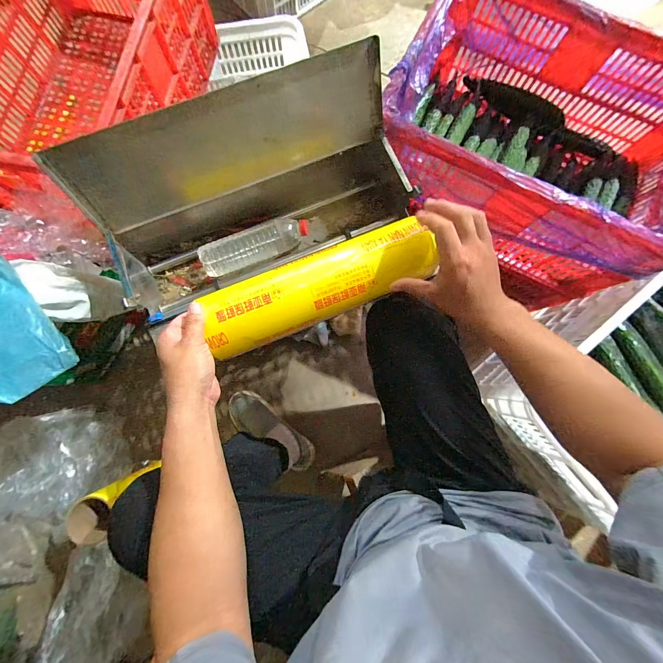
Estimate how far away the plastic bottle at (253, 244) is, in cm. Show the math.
Opposite edges: (201, 265), (308, 227)
Actual size ≈ 21.9 cm
Size in the image = √((308 - 201)² + (265 - 227)²) = 114 px
Focal length ≈ 300 px
Distance = focal length × actual size / size in the image = 300 × 21.9 / 114 = 57.6 cm
